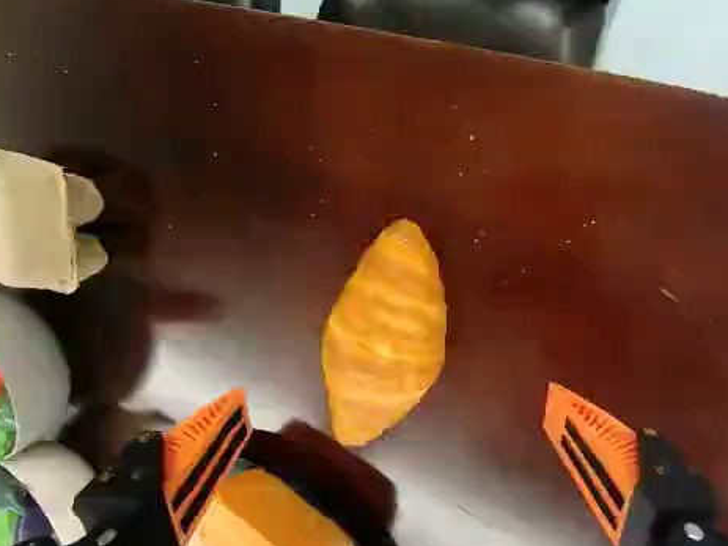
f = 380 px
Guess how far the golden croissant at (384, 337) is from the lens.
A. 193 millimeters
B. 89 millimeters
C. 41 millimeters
A
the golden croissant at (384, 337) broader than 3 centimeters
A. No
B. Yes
B
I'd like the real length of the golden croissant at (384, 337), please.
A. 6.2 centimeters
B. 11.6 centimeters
B
